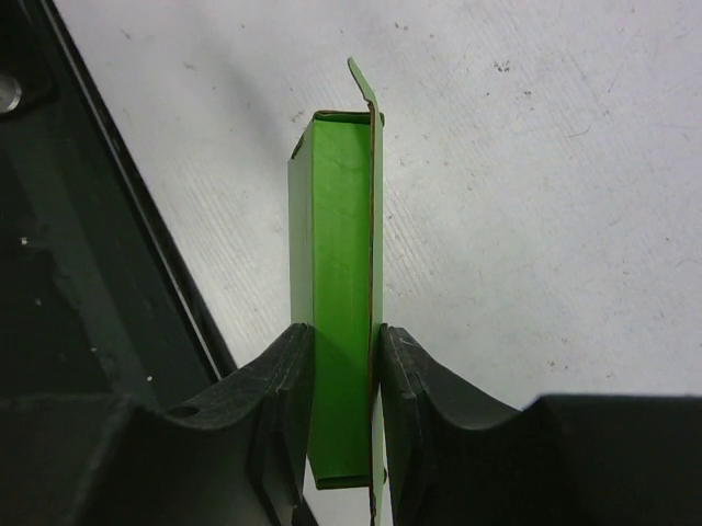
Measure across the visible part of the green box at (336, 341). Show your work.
Actual span ≈ 12.5 cm
Opposite edges: (334, 112), (338, 487)
Span in pixels = sqrt((338 - 334)^2 + (487 - 112)^2) = 375 px
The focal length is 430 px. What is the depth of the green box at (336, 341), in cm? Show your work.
Distance = focal length * actual span / span in pixels = 430 * 12.5 / 375 = 14.3 cm
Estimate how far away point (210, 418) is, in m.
0.069
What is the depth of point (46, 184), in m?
0.301
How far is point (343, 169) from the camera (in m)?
0.141
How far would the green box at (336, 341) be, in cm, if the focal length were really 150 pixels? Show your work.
Distance = focal length * actual span / span in pixels = 150 * 12.5 / 375 = 5.0 cm
